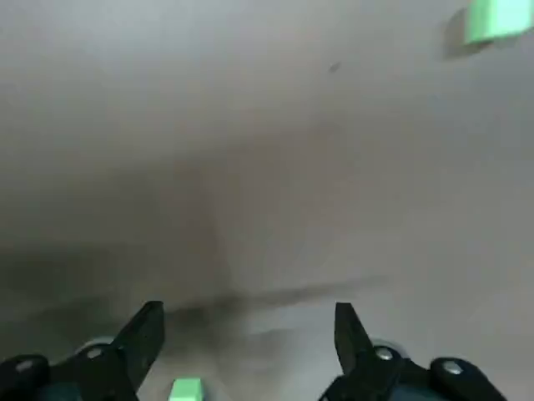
Centering the tool tip on the small green cube at (186, 388) calls for a sideways translation of 2 in left.
For the arm to point straight at the small green cube at (186, 388), its up/down shift in the gripper's own frame is 4 in down.
The small green cube at (186, 388) is at a depth of 9 in.
